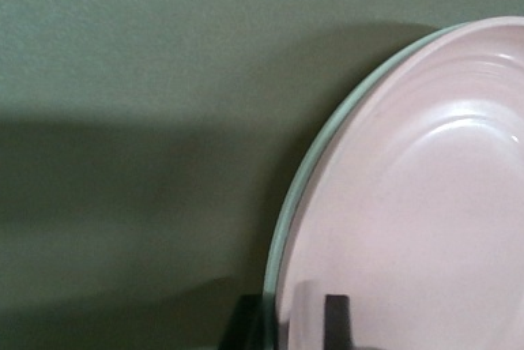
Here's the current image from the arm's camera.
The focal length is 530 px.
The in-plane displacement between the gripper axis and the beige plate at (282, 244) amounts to 0.4 centimetres left and 2.5 centimetres up.
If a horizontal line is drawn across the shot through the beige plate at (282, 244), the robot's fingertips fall below it.
